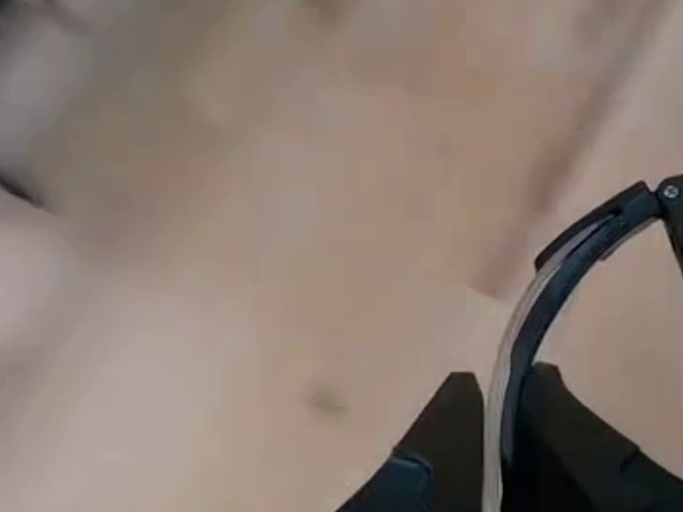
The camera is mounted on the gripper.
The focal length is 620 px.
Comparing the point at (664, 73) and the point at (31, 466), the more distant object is the point at (31, 466).
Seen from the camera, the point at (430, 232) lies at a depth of 22 centimetres.
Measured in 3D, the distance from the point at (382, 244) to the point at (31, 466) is 16 centimetres.
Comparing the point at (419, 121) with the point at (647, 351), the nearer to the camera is the point at (647, 351).
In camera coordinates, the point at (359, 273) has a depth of 22 centimetres.
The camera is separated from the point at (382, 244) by 22 centimetres.
